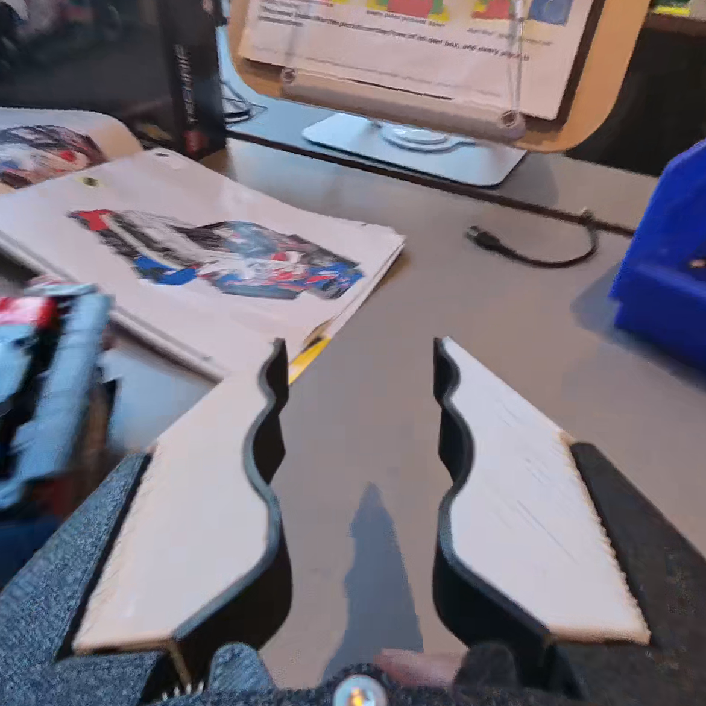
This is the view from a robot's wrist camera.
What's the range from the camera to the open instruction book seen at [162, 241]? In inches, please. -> Close to 13.9 inches.
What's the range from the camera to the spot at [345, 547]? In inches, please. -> Close to 7.6 inches.
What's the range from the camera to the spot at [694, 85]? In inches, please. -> Close to 59.8 inches.
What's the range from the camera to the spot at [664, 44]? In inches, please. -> Close to 56.4 inches.
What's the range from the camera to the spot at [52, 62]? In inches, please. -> Close to 18.8 inches.
